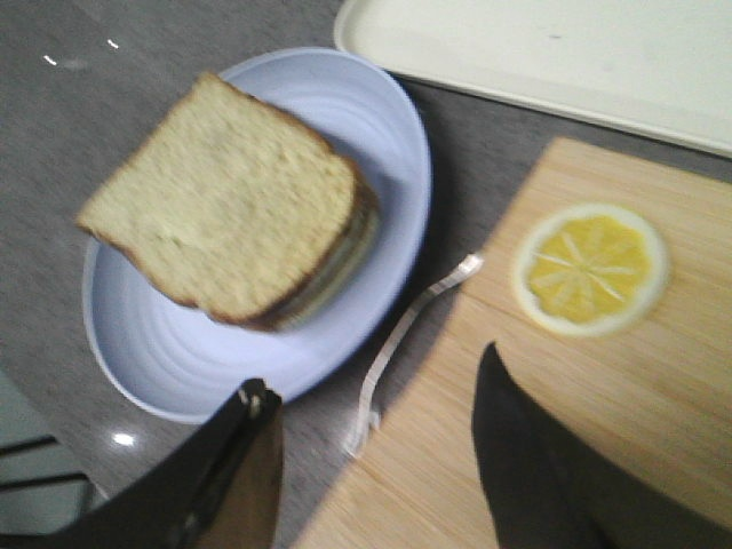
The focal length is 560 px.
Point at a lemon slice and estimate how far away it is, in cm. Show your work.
Position in the image: (590, 271)
Opposite edges: (538, 322), (641, 219)
Apparent span = sqrt((641 - 538)^2 + (322 - 219)^2) = 146 px
Physical span: about 5.8 cm
Depth = focal length * physical span / apparent span = 560 * 5.8 / 146 = 22.2 cm
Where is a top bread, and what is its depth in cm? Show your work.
Position in the image: (237, 211)
Opposite edges: (171, 297), (306, 126)
Apparent span = sqrt((306 - 171)^2 + (297 - 126)^2) = 218 px
Physical span: about 10.8 cm
Depth = focal length * physical span / apparent span = 560 * 10.8 / 218 = 27.7 cm
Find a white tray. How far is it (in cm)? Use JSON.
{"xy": [631, 65], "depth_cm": 26.6}
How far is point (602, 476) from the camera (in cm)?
7.4
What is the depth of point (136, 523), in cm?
6.7
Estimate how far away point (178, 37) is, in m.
0.436
